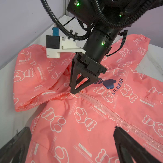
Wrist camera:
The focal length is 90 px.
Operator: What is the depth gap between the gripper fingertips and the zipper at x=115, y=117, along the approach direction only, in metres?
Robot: Close to 0.138 metres.
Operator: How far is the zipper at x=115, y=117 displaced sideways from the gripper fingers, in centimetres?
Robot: 12.3 centimetres right, more or less.
